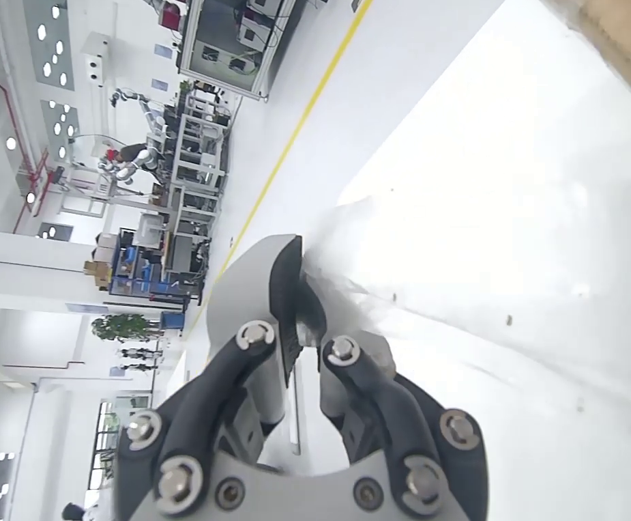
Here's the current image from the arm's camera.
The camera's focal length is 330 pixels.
Q: What's the range from the camera to the surface at <131, 278>, in feet? Round it. Number only.
A: 17
Q: farther from camera: the surface at <610, 306> than the surface at <83, 464>? Return a boolean.
A: false
Q: What's the camera depth reading for the surface at <340, 57>, in feet? Round it. Number only.
A: 7
Q: Has the surface at <172, 121> got more than 20 feet of space between it and the camera? Return a boolean.
A: false
